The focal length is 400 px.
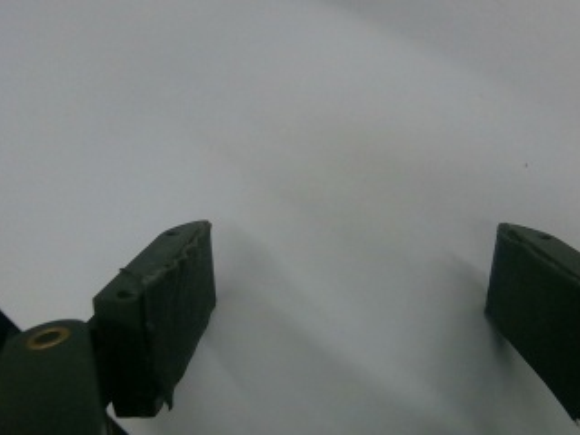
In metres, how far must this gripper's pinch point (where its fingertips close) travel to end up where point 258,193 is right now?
0.03

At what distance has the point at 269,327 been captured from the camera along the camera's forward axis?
0.11 metres

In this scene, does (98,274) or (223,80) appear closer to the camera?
(98,274)

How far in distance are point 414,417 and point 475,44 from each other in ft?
0.44

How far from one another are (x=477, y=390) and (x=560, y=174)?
74mm

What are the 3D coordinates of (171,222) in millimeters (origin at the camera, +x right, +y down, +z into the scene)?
(-35, 1, 120)

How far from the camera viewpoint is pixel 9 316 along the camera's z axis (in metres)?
0.11

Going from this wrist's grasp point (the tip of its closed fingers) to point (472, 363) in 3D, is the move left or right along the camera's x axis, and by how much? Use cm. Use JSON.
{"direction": "right", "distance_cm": 3.1}

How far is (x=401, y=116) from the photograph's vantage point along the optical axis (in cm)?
13.3

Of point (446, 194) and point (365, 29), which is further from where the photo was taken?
point (365, 29)

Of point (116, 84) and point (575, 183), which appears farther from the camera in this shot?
point (116, 84)

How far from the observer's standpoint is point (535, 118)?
130 mm

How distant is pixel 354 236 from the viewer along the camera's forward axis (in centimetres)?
11.6

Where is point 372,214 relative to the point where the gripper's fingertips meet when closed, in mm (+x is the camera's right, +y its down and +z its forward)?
(9, -7, 6)

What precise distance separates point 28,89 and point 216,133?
2.89 inches

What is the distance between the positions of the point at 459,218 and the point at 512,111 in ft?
0.16

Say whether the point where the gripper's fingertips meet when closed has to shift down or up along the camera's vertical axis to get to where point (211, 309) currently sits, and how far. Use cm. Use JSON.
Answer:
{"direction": "down", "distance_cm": 1.8}

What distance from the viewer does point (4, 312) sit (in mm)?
110

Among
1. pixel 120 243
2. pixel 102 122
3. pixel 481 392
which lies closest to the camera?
pixel 481 392

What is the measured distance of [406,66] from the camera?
143 millimetres

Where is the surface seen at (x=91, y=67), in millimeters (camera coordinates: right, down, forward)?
(-74, -56, 151)

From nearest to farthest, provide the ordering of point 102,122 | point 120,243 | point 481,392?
point 481,392
point 120,243
point 102,122

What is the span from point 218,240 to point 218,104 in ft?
0.17

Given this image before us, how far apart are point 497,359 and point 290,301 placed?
5.6 cm

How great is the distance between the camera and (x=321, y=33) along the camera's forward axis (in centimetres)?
15.4

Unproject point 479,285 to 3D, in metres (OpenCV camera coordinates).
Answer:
(0.054, 0.019, 0.108)

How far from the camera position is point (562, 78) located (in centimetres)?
13.7
